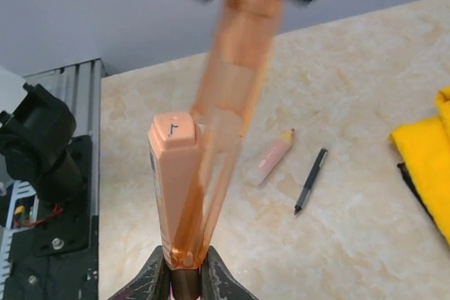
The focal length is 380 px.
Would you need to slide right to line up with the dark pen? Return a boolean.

true

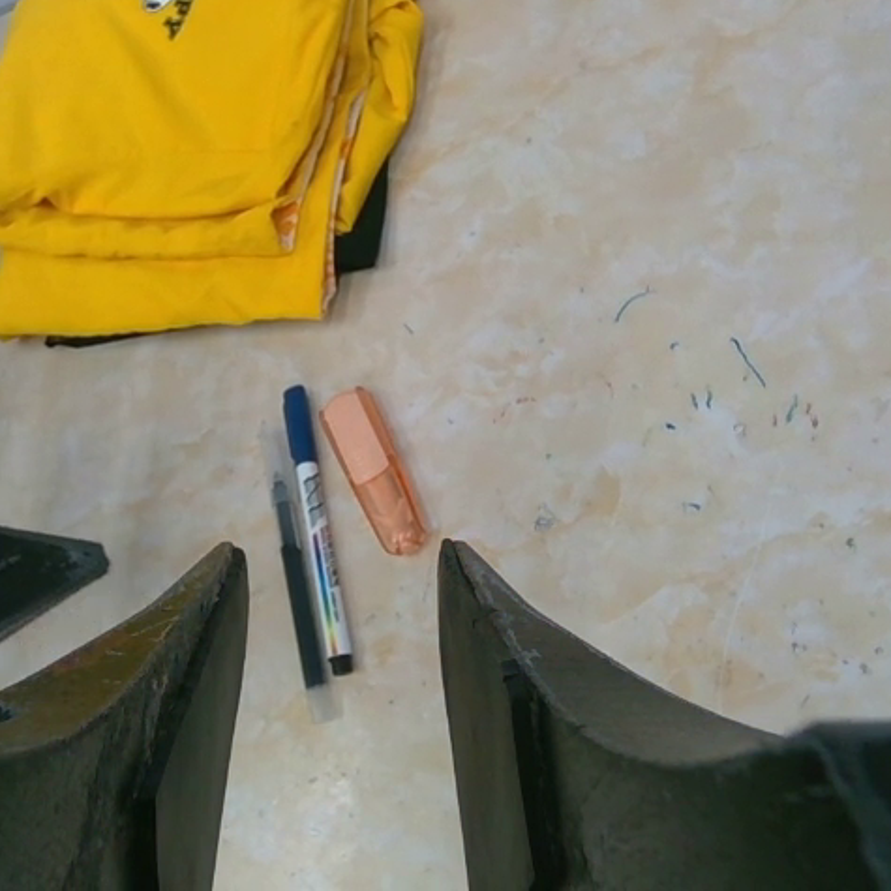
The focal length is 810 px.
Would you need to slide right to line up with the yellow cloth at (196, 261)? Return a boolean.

false

